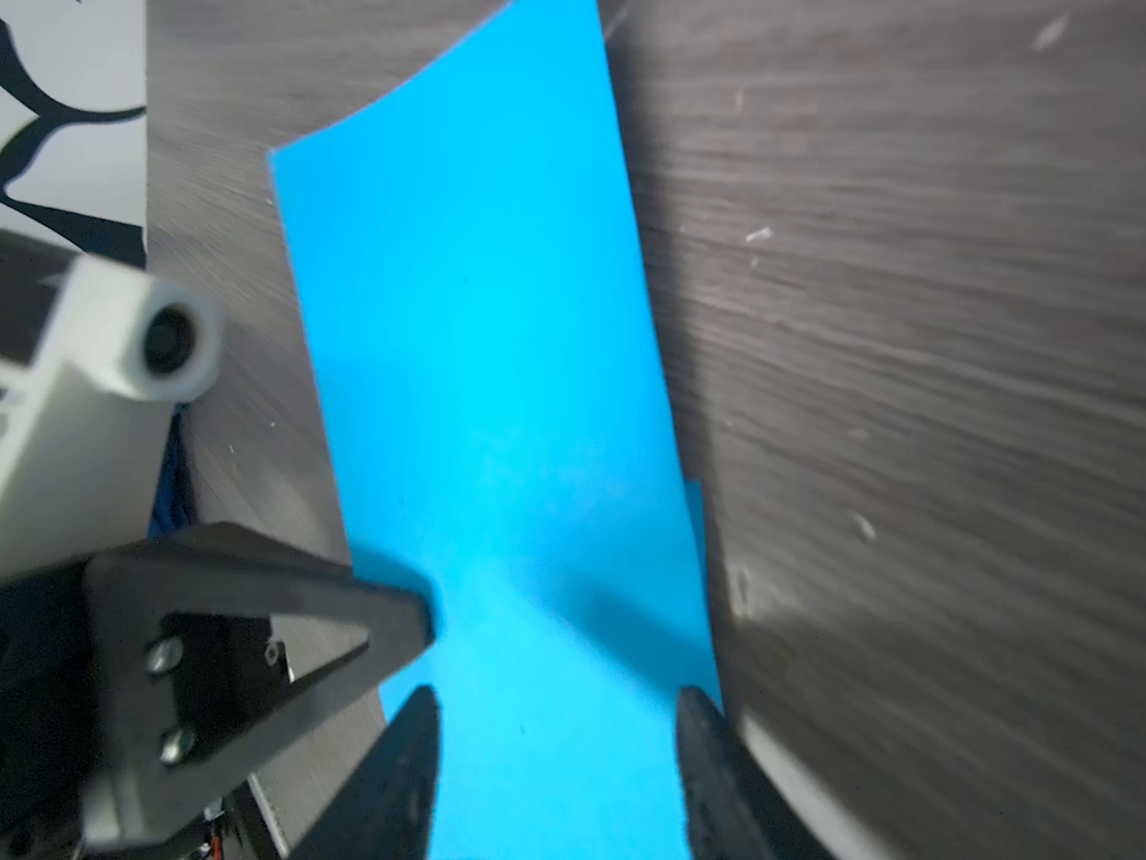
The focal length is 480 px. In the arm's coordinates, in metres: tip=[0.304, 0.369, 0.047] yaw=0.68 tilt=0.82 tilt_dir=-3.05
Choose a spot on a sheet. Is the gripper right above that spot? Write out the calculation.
Sheet: at (496, 373)
Going straight down, the gripper lands at: (624, 661)
Error right in the image: about -0.032 m
Error up in the image: about 0.063 m
Image right, in the arm's axes = (cos(yaw), sin(yaw)) = (cos(0.68), sin(0.68)) = (0.778, 0.629)
Image up, in the arm's axes = (-sin(yaw), cos(yaw)) = (-0.629, 0.778)
Move = error right * image right + error up * image up = -0.032 * (0.778, 0.629) + 0.063 * (-0.629, 0.778) = (-0.065, 0.029) m
Goal = tip + move = (0.304, 0.369) + (-0.065, 0.029) = (0.239, 0.398) m
Distance to move = sqrt((-0.065)^2 + 0.029^2) = 0.071 m
Lined up (within 0.02 m)? 0.071 >= 0.02, so no
